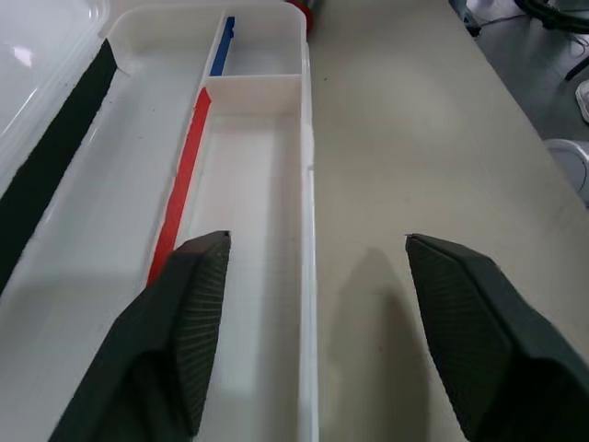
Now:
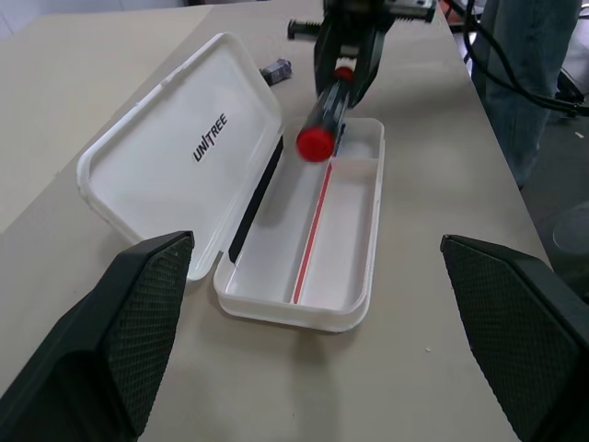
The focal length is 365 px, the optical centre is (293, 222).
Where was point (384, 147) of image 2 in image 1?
[308, 56]
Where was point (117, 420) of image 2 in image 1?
on the gripper
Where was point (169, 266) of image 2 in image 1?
on the gripper
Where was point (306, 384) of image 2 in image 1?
out of view
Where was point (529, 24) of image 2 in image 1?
out of view
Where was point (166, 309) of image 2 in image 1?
on the gripper
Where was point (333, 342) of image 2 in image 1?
out of view
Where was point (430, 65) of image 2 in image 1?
out of view
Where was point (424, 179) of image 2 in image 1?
[385, 112]
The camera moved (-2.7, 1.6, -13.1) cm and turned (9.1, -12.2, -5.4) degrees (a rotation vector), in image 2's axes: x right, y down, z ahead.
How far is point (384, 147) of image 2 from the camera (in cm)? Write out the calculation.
Same point in image 1: (308, 56)
Lens distortion: small
With the camera's turn undone = (308, 56) rotated by (-9.1, 12.2, 5.4) degrees = (397, 123)
Parallax in y = 123 - 147 = -24 px
Pixels from centre = 123 - 222 = -99 px
Depth = (focal length * move down - pixels from centre * move ahead) / parallax = (365 * 1.6 - (-99) * (-13.1)) / (-24) = (584 - 1296.9) / (-24) = -712.9 / (-24) = 29.7 cm
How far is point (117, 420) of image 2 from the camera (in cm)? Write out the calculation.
Same point in image 1: it moves with the camera, so can't triangulate
Depth by eye ~ 6.4 cm
